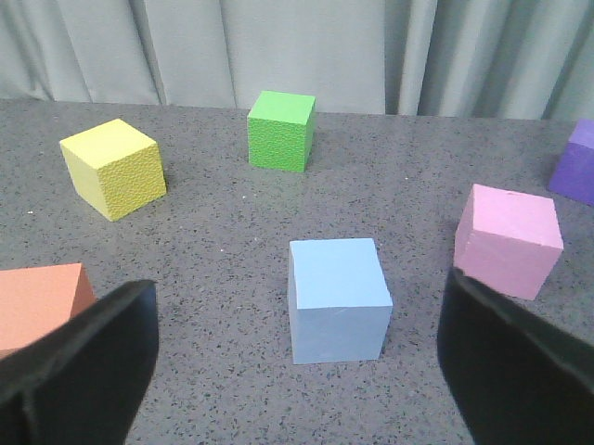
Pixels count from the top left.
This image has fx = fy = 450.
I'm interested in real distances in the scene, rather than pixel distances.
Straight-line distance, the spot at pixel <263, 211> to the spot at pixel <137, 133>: one hundred thirty-seven millimetres.
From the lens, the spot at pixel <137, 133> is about four hundred twenty-four millimetres away.
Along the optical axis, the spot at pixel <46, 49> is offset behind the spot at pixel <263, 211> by one hundred twenty millimetres.
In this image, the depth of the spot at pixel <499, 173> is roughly five hundred millimetres.
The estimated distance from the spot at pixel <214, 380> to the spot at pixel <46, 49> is four hundred sixty-eight millimetres.
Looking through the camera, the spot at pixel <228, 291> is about three hundred sixty-one millimetres away.
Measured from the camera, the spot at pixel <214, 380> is three hundred three millimetres away.
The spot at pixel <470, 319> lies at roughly ninety-one millimetres from the camera.
